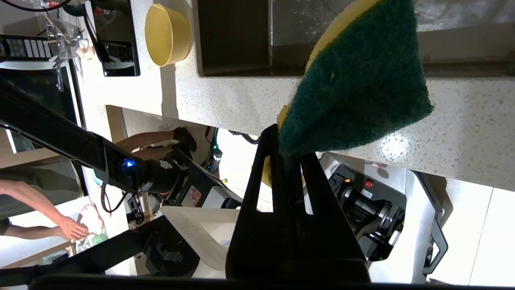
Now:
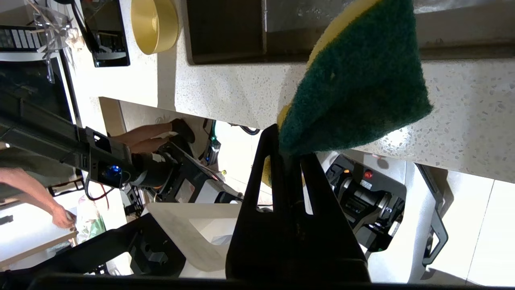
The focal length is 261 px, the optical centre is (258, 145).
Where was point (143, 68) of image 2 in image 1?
[151, 78]
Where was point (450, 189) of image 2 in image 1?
[449, 199]
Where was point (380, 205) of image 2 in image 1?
[380, 214]
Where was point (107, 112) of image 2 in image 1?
[111, 120]
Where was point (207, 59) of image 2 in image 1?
[216, 70]
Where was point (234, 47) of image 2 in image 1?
[241, 60]
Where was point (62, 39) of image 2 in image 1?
[73, 49]
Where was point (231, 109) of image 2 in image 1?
[240, 119]
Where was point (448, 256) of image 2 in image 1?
[449, 266]
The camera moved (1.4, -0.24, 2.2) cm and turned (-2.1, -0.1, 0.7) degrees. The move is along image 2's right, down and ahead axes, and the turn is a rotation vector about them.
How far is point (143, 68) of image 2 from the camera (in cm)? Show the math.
Match in image 1: (151, 78)
Lens distortion: small
Corrected for the turn = (151, 78) rotated by (2.1, 0.1, -0.7) degrees = (150, 69)
Disparity in x = 150 − 143 = 7 px, too small to triangulate
Estimated depth ≈ 66.1 cm
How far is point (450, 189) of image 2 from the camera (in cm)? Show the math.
Match in image 1: (449, 199)
Lens distortion: small
Corrected for the turn = (449, 199) rotated by (2.1, 0.1, -0.7) degrees = (449, 187)
Disparity in y = 187 − 189 = -2 px, too small to triangulate
Estimated depth ≈ 100.2 cm
